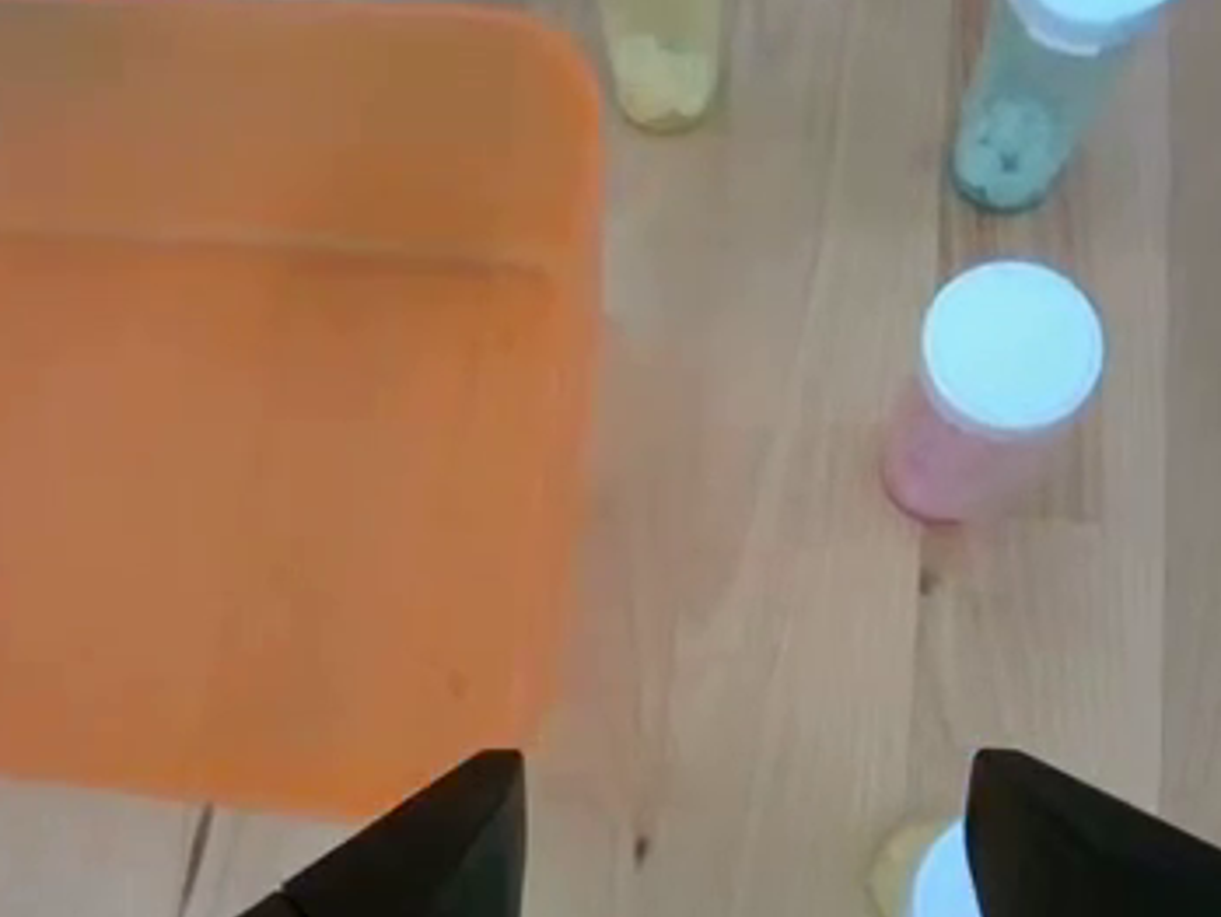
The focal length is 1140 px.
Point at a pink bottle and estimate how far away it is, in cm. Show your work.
Pixel: (1012, 327)
Opposite edges: (922, 375), (1069, 419)
Size in pixels = √((1069 - 922)² + (419 - 375)²) = 153 px
Actual size ≈ 2.2 cm
Depth = focal length × actual size / size in pixels = 1140 × 2.2 / 153 = 16.4 cm
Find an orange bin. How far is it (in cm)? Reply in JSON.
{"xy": [54, 295], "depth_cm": 25.0}
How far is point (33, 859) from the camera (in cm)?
22.9
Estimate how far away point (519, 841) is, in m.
0.100
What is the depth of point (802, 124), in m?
0.245
